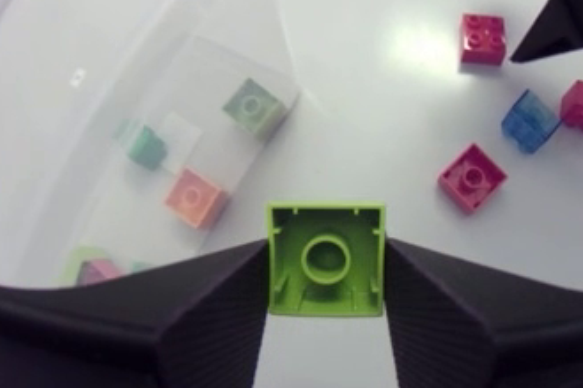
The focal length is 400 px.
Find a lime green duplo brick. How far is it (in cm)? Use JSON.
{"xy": [325, 236], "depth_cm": 10.2}
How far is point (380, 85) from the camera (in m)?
0.285
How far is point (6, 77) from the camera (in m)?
0.210
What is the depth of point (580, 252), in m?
0.225
